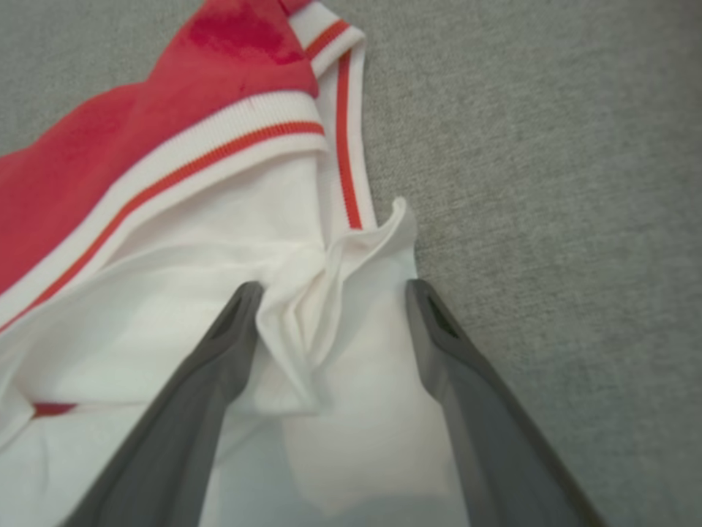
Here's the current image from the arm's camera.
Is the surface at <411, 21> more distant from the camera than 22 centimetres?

No

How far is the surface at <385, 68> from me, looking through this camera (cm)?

11.2 centimetres

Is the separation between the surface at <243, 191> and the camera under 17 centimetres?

Yes

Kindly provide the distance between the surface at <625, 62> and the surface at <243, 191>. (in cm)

11.0 centimetres

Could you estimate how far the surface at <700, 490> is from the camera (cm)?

7.8 centimetres

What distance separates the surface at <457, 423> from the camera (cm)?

7.2 centimetres

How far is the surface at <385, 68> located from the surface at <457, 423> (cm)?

10.1 centimetres

